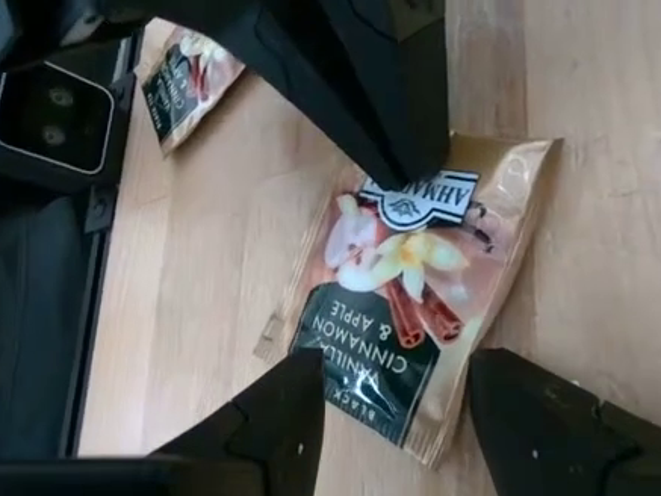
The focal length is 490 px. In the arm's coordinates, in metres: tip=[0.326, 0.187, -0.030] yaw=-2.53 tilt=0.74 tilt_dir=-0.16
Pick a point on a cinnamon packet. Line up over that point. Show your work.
Cinnamon packet: at (412, 256)
Going straight down, the gripper lands at: (399, 356)
Error right in the picture ≈ 0.003 m
Error up in the picture ≈ 0.022 m
Picture right, in the arm's axes = (cos(yaw), sin(yaw)) = (cos(-2.53), sin(-2.53)) = (-0.819, -0.574)
Picture up, in the arm's axes = (-sin(yaw), cos(yaw)) = (0.574, -0.819)
Move = error right × picture right + error up × picture up = 0.003 × (-0.819, -0.574) + 0.022 × (0.574, -0.819) = (0.010, -0.020) m
Goal = tip + move = (0.326, 0.187) + (0.010, -0.020) = (0.336, 0.167) m
Length of the move = √(0.010² + (-0.020)²) = 0.022 m
Already lined up (within 0.02 m)? 0.022 ≥ 0.02, so no
